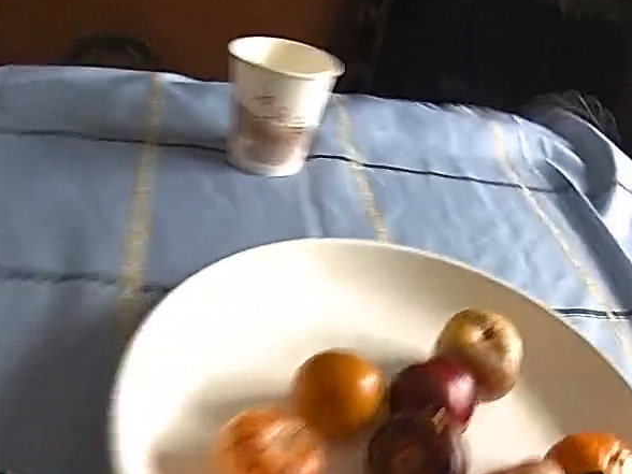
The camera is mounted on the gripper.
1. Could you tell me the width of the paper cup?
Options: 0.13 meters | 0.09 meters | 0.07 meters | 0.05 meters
0.07 meters
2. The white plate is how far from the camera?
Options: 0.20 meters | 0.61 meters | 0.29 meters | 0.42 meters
0.29 meters
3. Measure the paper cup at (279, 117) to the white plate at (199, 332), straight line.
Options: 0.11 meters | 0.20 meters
0.20 meters
